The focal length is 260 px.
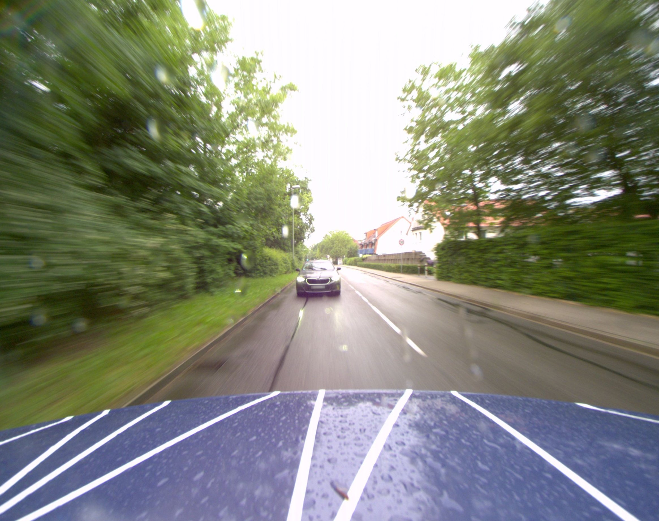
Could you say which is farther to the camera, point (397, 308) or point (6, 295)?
point (397, 308)

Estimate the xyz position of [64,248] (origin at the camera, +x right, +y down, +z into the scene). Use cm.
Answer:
(-317, -15, 299)

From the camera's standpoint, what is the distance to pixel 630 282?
6.26 meters

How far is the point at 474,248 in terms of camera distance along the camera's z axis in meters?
12.5

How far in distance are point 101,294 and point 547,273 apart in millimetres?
11436

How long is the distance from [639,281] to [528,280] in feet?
10.2

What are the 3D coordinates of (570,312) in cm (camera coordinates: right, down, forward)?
(664, 144, 731)

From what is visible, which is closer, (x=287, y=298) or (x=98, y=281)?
(x=98, y=281)

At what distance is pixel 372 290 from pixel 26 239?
1199cm

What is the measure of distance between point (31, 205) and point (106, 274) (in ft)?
4.43

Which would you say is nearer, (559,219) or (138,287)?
(138,287)

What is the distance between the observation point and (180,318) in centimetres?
576

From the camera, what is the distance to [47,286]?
2655 millimetres

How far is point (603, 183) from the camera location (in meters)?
12.2

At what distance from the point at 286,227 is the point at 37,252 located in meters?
27.5

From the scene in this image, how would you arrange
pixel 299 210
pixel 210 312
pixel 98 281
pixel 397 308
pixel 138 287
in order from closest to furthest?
pixel 98 281, pixel 138 287, pixel 210 312, pixel 397 308, pixel 299 210

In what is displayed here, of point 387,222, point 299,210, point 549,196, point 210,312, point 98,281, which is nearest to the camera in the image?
point 98,281

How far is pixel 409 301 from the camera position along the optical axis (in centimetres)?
992

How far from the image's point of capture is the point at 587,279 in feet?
23.9

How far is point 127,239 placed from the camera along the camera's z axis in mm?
5449

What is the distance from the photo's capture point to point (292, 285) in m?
15.9

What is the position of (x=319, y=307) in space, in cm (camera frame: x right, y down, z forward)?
(-41, 185, 1017)

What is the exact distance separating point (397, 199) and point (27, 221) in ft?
59.3
